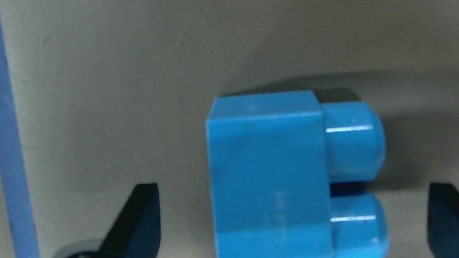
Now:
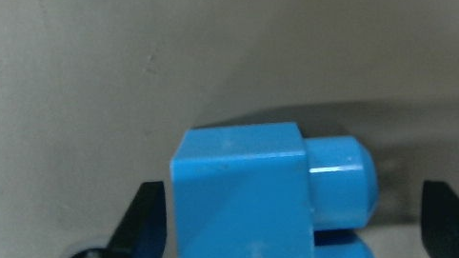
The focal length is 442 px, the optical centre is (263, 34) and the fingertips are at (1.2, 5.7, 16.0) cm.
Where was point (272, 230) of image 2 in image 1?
[294, 180]
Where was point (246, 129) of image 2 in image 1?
[268, 96]
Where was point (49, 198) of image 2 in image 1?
[94, 159]
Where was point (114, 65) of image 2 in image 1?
[151, 40]
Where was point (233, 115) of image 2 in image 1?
[257, 84]
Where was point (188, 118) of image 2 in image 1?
[216, 87]
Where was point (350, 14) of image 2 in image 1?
out of view
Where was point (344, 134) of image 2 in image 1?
[355, 100]
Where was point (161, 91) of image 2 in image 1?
[192, 63]
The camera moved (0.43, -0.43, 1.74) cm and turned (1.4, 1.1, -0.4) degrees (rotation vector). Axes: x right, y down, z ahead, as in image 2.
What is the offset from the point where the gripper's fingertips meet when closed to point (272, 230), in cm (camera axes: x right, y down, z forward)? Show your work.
Same point in image 1: (294, 180)
Lens distortion: small
Without the rotation = (294, 180) rotated by (-1.4, -1.1, 0.4) degrees = (285, 192)
Shift in y = 192 - 230 = -38 px
Pixels from centre = 192 - 34 = 158 px
Depth = (focal length * move down - pixels from centre * move ahead) / shift = (442 * (-0.43) - 158 * 1.74) / (-38) = (-190.06 - 274.92) / (-38) = -464.98 / (-38) = 12.2 cm
Right of the camera = (x - centre x) * depth / focal length = (272 - 263) * 12.2 / 442 = 0.2 cm
Down from the camera = (y - centre y) * depth / focal length = (230 - 34) * 12.2 / 442 = 5.4 cm
From the fingertips = (right, down, depth) - fingertips = (0.2, 5.4, 12.2) - (1.2, 5.7, 16.0) = (-1.0, -0.3, -3.8) cm
Would closing now pinch that exact spot? maybe
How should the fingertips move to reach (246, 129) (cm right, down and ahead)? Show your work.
Same point in image 1: (268, 96)
Lens distortion: small
Without the rotation = (268, 96) rotated by (-1.4, -1.1, 0.4) degrees = (259, 107)
Shift in y = 107 - 129 = -22 px
Pixels from centre = 107 - 34 = 73 px
Depth = (focal length * move down - pixels from centre * move ahead) / shift = (442 * (-0.43) - 73 * 1.74) / (-22) = (-190.06 - 127.02) / (-22) = -317.08 / (-22) = 14.4 cm
Right of the camera = (x - centre x) * depth / focal length = (246 - 263) * 14.4 / 442 = -0.6 cm
Down from the camera = (y - centre y) * depth / focal length = (129 - 34) * 14.4 / 442 = 3.1 cm
From the fingertips = (right, down, depth) - fingertips = (-0.6, 3.1, 14.4) - (1.2, 5.7, 16.0) = (-1.8, -2.6, -1.6) cm
Would closing now pinch that exact spot? no
